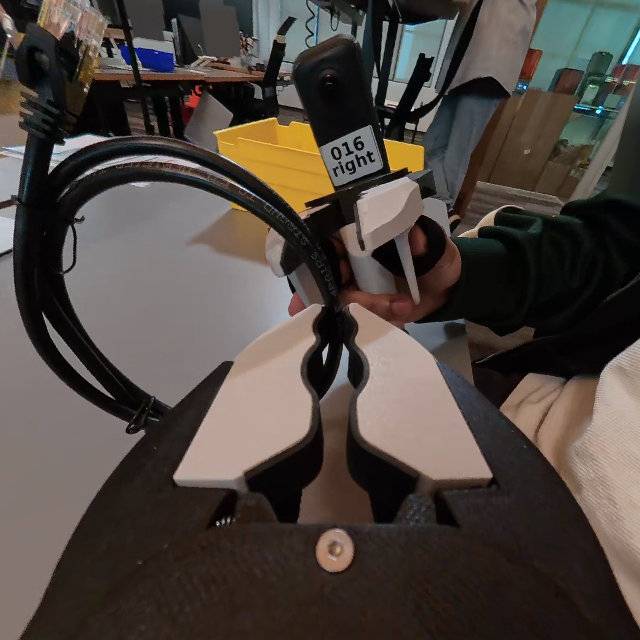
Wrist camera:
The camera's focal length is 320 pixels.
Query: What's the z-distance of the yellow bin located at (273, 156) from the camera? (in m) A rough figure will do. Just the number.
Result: 0.44
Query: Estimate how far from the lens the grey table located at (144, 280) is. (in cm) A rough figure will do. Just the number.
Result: 34
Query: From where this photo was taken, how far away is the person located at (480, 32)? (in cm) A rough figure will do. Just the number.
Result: 151
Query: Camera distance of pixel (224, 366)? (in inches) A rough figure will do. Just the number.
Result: 4
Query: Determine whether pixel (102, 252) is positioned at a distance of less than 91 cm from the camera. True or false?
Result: True
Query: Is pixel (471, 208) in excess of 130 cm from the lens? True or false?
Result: True
